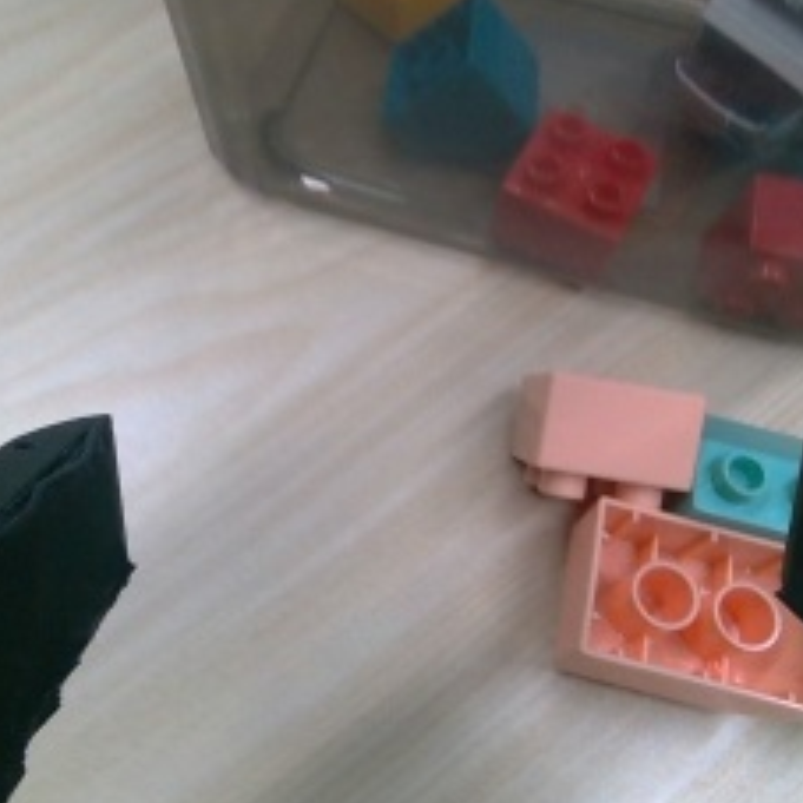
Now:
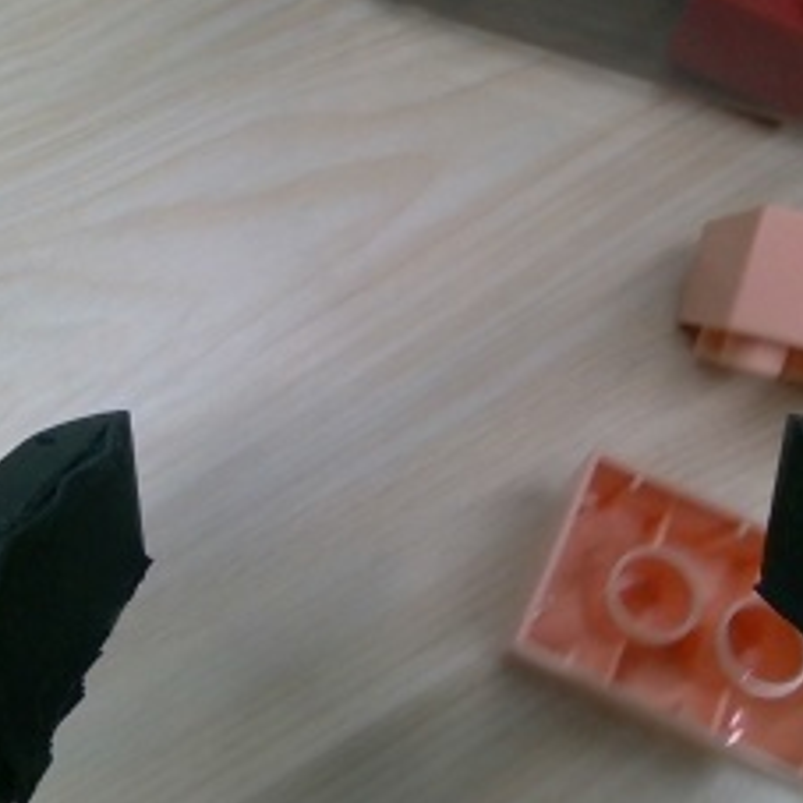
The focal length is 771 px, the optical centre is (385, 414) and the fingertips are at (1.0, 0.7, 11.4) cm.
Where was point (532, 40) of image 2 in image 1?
[379, 224]
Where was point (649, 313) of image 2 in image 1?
[487, 449]
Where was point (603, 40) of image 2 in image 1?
[436, 220]
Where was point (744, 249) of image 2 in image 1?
[544, 405]
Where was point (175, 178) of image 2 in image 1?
[87, 358]
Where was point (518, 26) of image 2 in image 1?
[367, 212]
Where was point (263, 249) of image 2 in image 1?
[165, 417]
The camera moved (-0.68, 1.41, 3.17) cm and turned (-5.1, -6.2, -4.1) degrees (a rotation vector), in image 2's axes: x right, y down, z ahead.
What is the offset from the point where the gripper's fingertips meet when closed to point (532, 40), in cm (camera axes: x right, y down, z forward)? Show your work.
Match in image 1: (379, 224)
Lens distortion: small
Without the rotation = (379, 224) rotated by (5.1, 6.2, 4.1) degrees = (480, 151)
Shift in y = 151 - 40 = 111 px
Pixels from centre = 151 - 414 = -263 px
Depth = (focal length * move down - pixels from centre * move ahead) / shift = (771 * 1.41 - (-263) * 3.17) / 111 = (1087.11 - (-833.71)) / 111 = 1920.82 / 111 = 17.3 cm
Right of the camera = (x - centre x) * depth / focal length = (532 - 385) * 17.3 / 771 = 3.3 cm
Down from the camera = (y - centre y) * depth / focal length = (40 - 414) * 17.3 / 771 = -8.4 cm
From the fingertips = (right, down, depth) - fingertips = (3.3, -8.4, 17.3) - (1.0, 0.7, 11.4) = (2.3, -9.1, 5.9) cm
Between the fingers? no
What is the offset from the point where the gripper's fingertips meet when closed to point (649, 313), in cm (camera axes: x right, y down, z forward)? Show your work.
Match in image 1: (487, 449)
Lens distortion: small
Without the rotation = (487, 449) rotated by (5.1, 6.2, 4.1) degrees = (573, 391)
Shift in y = 391 - 313 = 78 px
Pixels from centre = 391 - 414 = -23 px
Depth = (focal length * move down - pixels from centre * move ahead) / shift = (771 * 1.41 - (-23) * 3.17) / 78 = (1087.11 - (-72.91)) / 78 = 1160.02 / 78 = 14.9 cm
Right of the camera = (x - centre x) * depth / focal length = (649 - 385) * 14.9 / 771 = 5.1 cm
Down from the camera = (y - centre y) * depth / focal length = (313 - 414) * 14.9 / 771 = -2.0 cm
From the fingertips = (right, down, depth) - fingertips = (5.1, -2.0, 14.9) - (1.0, 0.7, 11.4) = (4.1, -2.7, 3.5) cm
Between the fingers? no
